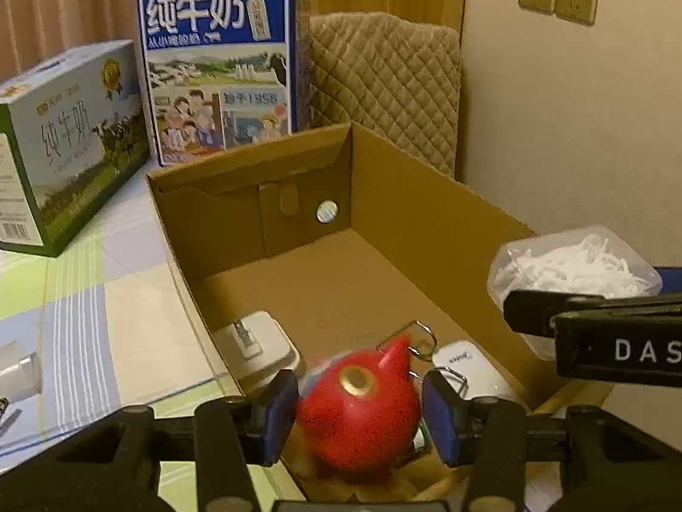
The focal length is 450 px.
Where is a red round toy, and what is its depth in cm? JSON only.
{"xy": [358, 414], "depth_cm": 12.4}
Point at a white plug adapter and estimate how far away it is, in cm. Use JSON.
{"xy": [254, 347], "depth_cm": 32.2}
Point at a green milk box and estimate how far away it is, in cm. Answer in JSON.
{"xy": [47, 147], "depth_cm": 40.2}
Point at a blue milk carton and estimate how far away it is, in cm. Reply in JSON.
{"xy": [221, 69], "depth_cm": 52.1}
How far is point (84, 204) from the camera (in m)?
0.49
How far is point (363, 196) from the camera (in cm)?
45.8
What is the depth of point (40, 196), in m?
0.40
